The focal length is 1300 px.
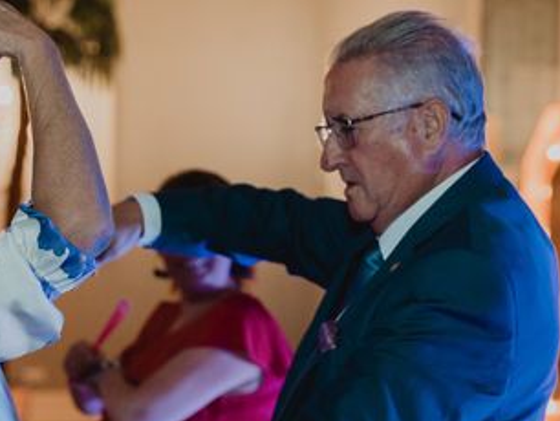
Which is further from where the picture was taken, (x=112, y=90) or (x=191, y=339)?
(x=112, y=90)

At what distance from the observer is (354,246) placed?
220cm

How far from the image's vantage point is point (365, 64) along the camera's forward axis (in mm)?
1969

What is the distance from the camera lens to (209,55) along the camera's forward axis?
8457mm

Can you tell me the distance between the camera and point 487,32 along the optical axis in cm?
683

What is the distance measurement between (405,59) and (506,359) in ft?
1.63

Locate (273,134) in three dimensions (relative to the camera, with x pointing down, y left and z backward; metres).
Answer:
(-0.50, 0.04, -8.62)

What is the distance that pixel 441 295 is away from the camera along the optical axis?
1.67 meters

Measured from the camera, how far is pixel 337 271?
214cm

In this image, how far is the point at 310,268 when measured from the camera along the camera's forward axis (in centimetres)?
233

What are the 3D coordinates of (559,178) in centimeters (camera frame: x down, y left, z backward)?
(-15, -131, -623)

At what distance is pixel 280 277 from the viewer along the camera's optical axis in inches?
336

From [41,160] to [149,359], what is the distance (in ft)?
4.88

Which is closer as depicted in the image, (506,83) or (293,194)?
(293,194)

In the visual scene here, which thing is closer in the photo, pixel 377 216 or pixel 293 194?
pixel 377 216

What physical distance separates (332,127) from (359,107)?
0.21 ft

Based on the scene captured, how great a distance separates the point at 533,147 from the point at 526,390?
146 inches

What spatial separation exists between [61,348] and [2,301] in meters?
6.55

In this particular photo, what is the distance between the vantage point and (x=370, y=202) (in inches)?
77.6

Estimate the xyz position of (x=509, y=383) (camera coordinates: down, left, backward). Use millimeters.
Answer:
(233, -308, -1753)

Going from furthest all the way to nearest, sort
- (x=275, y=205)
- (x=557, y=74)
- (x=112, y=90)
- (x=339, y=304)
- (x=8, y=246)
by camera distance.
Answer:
(x=112, y=90), (x=557, y=74), (x=275, y=205), (x=339, y=304), (x=8, y=246)

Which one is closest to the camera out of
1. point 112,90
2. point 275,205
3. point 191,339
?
point 275,205

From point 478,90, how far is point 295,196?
50 centimetres
